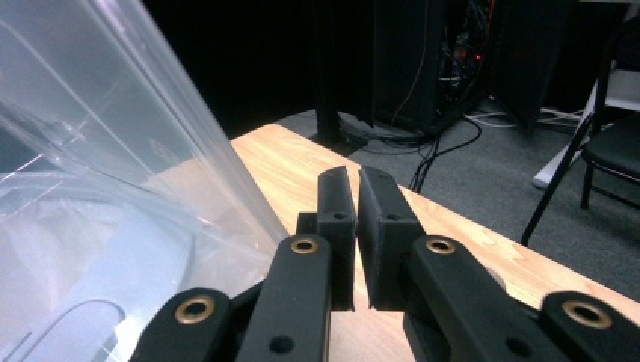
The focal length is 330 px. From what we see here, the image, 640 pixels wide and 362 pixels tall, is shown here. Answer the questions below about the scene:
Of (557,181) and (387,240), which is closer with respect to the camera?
(387,240)

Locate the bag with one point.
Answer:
[129, 151]

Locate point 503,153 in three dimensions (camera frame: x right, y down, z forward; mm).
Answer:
(882, -132, 1566)

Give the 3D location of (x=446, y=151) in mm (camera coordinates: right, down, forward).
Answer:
(629, -145, 1628)

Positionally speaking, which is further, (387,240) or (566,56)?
(566,56)

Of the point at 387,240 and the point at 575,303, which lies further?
the point at 387,240

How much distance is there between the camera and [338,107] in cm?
170.4

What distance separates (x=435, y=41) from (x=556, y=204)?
2.639 feet

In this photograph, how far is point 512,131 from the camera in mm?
1703

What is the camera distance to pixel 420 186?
1436 mm

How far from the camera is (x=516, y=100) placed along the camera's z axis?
1.571m

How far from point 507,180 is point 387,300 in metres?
1.539

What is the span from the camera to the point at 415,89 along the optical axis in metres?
1.488

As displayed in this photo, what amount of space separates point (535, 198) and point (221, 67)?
4.511 feet

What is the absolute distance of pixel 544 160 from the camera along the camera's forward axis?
1.481m

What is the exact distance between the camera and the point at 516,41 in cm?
149.9

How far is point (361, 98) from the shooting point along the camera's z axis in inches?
61.70

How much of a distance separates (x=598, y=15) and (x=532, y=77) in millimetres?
370
